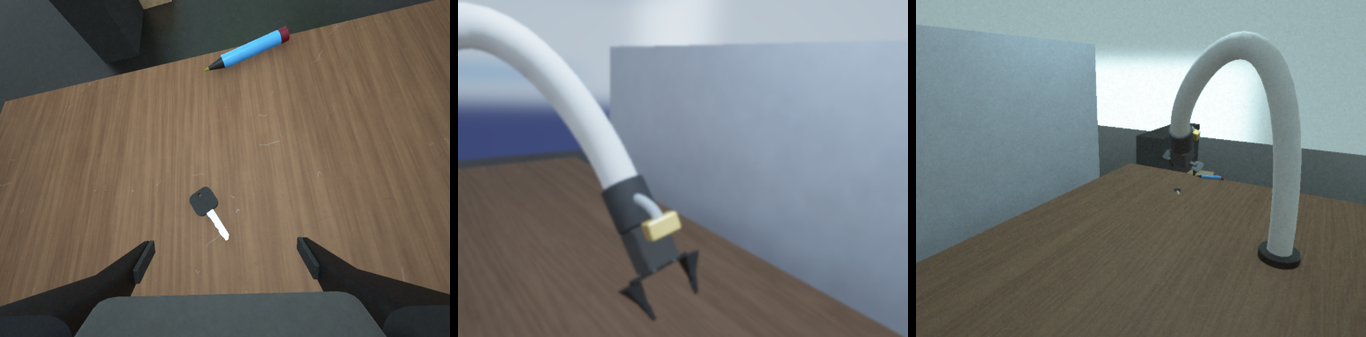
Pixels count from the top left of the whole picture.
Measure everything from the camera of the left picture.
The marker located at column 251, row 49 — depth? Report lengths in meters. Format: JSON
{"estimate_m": 0.258}

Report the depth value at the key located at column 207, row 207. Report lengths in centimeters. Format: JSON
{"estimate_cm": 21.2}

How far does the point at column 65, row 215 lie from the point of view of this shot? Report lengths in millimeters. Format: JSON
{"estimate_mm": 247}

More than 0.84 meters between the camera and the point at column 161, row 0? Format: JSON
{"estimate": true}

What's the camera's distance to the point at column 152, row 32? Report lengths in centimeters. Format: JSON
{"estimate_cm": 156.9}

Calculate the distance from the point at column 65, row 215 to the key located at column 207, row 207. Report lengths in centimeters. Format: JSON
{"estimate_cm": 16.7}

